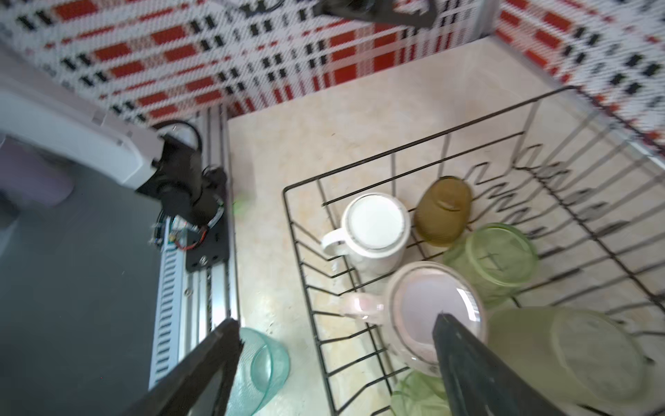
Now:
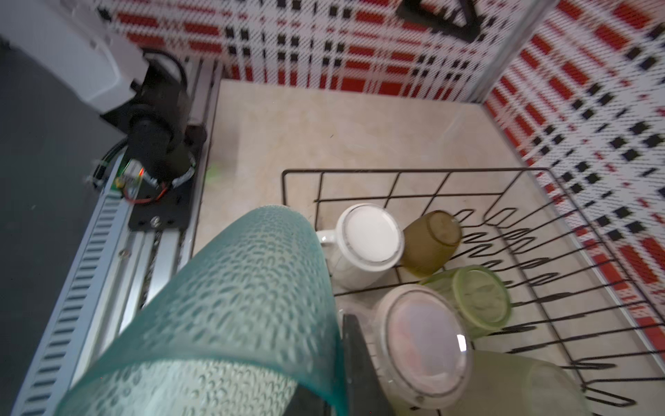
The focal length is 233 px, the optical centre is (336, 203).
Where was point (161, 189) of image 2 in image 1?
[202, 233]
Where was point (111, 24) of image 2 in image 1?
[135, 111]
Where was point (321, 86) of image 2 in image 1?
[316, 88]
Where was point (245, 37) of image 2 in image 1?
[236, 75]
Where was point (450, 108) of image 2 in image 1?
[454, 55]
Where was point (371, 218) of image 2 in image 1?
[372, 207]
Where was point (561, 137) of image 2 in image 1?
[597, 35]
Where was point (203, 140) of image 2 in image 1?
[224, 180]
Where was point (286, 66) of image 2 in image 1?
[278, 84]
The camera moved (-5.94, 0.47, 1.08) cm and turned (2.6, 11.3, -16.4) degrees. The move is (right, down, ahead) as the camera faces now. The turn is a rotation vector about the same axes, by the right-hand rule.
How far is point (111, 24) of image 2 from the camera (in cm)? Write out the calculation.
In image 1: (135, 111)
Lens distortion: small, but non-square pixels can throw off triangulation
Depth ≈ 46.8 cm
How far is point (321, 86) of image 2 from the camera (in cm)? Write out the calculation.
In image 1: (316, 88)
Lens distortion: small, but non-square pixels can throw off triangulation
Depth ≈ 64.6 cm
